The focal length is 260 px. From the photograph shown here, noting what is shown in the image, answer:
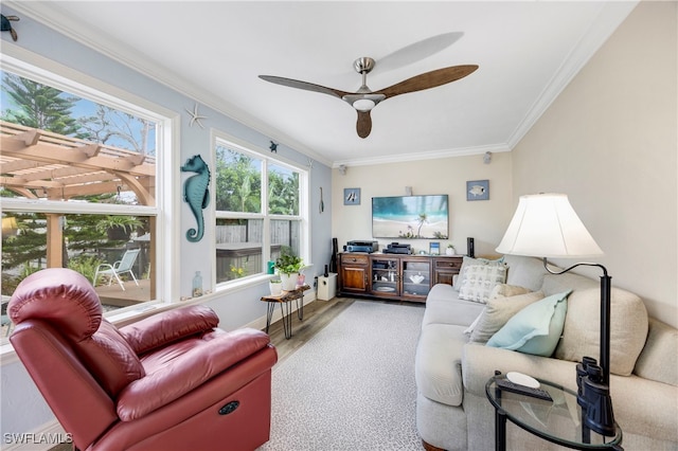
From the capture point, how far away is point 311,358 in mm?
2547

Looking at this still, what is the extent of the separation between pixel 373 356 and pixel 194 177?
245cm

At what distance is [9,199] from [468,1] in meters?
2.86

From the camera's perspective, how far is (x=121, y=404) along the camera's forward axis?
1.04 metres

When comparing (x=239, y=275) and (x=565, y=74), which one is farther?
(x=239, y=275)

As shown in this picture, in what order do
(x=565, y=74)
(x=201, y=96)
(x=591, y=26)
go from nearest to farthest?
1. (x=591, y=26)
2. (x=565, y=74)
3. (x=201, y=96)

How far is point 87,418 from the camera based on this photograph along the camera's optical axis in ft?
3.23

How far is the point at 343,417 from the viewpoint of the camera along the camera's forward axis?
1.78m

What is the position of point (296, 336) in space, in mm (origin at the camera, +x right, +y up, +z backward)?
(-502, -1295, -3061)

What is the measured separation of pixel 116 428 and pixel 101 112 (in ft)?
6.88

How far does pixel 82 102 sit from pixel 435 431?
10.3 feet

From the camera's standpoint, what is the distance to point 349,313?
3.80 meters

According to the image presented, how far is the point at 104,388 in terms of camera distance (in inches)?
42.9

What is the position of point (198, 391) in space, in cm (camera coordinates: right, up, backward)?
(-64, -75, -119)

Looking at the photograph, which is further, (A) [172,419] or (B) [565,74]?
(B) [565,74]

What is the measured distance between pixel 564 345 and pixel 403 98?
7.58ft

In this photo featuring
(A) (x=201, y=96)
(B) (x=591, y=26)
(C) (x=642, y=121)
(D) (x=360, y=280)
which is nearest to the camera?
(C) (x=642, y=121)

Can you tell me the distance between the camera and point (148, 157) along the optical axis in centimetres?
225

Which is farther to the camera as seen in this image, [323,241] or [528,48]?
[323,241]

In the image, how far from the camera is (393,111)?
9.48 feet

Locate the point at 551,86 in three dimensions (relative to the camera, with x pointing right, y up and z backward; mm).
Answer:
(1871, 1227, -2305)

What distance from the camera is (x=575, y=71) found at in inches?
79.0

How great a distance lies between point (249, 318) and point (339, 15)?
304 centimetres
